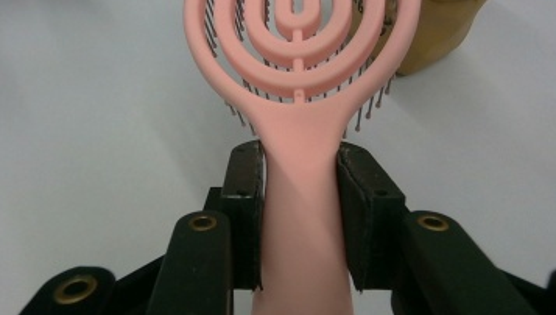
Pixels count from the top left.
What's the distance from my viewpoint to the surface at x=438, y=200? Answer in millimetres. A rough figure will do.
185
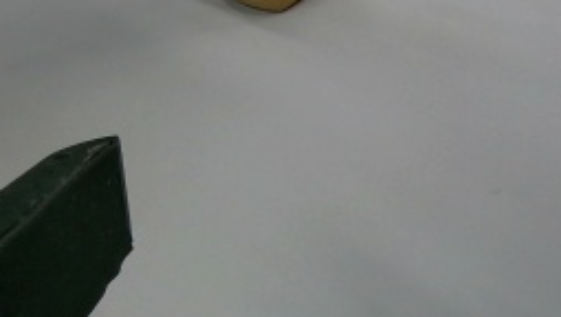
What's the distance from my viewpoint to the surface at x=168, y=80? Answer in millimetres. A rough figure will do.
286
